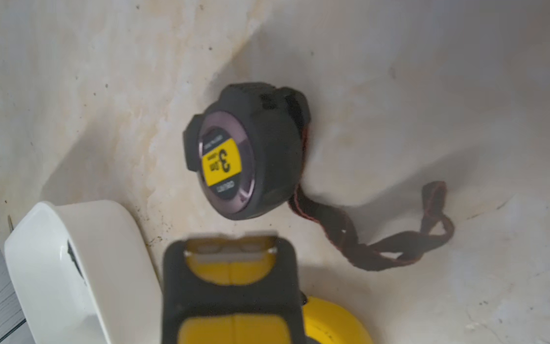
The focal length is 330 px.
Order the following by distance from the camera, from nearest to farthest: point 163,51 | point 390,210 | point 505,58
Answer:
point 505,58 < point 390,210 < point 163,51

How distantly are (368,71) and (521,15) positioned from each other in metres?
0.051

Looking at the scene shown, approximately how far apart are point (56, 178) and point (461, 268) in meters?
0.420

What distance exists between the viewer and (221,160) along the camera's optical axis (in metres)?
0.166

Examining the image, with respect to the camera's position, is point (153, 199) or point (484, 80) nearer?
point (484, 80)

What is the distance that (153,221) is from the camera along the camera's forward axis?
27.4 cm

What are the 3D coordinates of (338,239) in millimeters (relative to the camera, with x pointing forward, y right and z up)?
(169, 31, -33)

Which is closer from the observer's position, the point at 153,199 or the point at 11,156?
the point at 153,199

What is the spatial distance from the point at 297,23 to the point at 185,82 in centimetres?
8.7

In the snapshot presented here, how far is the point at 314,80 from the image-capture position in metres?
0.174

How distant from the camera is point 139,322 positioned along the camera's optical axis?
0.244 meters

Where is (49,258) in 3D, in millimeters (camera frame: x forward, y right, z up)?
(374, -284, -100)

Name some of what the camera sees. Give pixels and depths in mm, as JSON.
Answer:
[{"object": "black-and-yellow tape measure", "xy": [255, 154], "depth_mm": 150}]

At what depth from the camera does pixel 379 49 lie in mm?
155

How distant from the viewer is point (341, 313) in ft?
0.555

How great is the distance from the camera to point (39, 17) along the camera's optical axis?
0.328 metres

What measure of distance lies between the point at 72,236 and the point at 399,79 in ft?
0.751

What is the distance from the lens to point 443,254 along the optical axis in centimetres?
15.0
